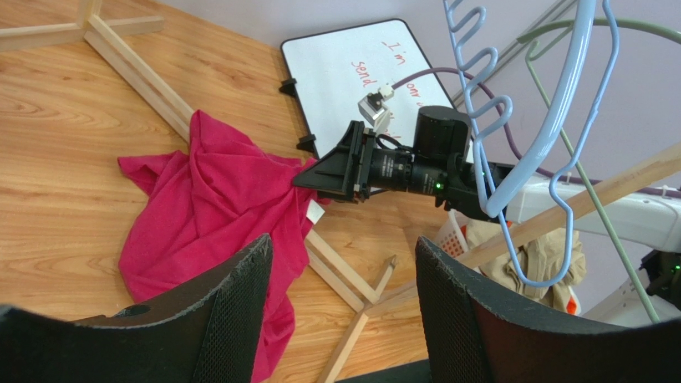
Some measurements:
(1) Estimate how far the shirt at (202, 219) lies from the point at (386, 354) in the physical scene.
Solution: 33.9 cm
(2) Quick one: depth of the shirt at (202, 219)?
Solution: 43.9 cm
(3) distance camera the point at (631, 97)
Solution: 78.0 cm
